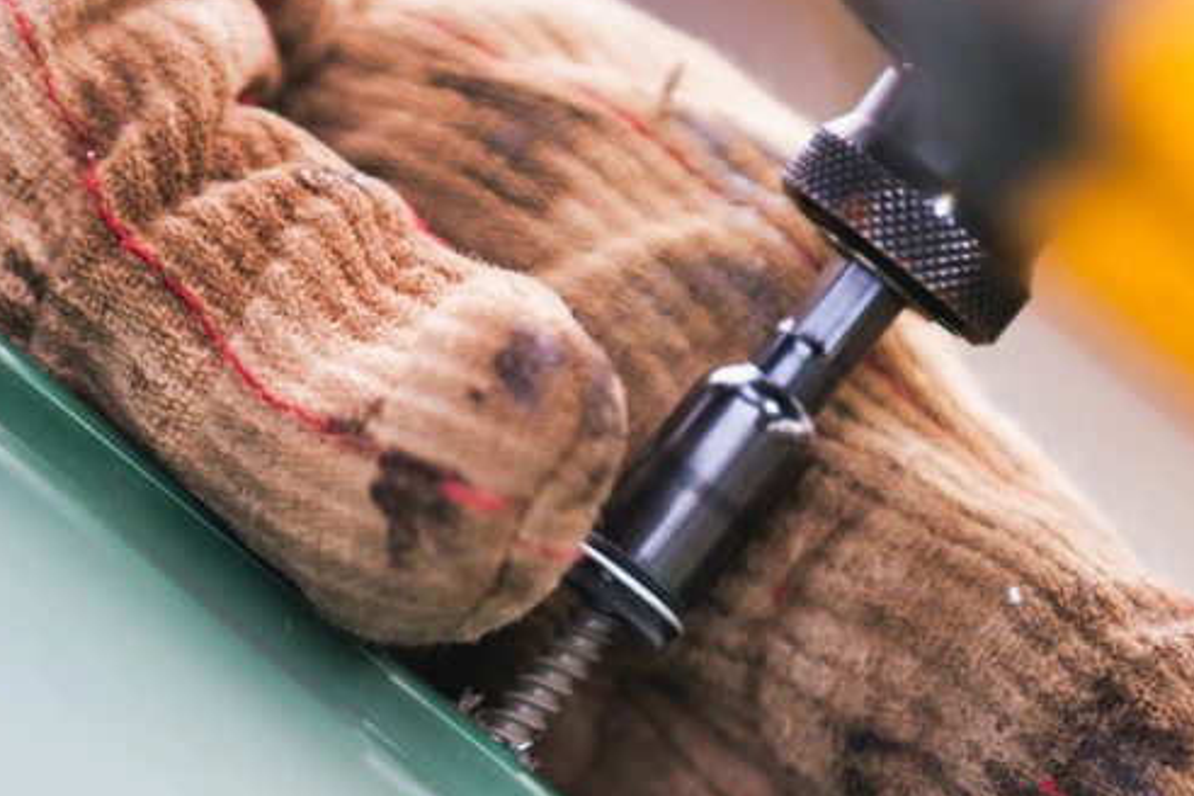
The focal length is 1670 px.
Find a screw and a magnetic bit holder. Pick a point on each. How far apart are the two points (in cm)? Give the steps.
Screw: pixel (552, 680), depth: about 16.1 cm
Magnetic bit holder: pixel (775, 396), depth: about 15.7 cm
Offset across the image: about 3.4 cm
Depth offset = 16.1 - 15.7 = 0.4 cm
Distance = sqrt(offset across the image^2 + depth offset^2) = sqrt(3.4^2 + 0.4^2) = 3.4 cm
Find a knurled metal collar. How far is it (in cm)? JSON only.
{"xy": [906, 239], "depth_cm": 13.6}
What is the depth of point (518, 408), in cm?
13.1
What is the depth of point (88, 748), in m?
0.134
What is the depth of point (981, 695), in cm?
15.5
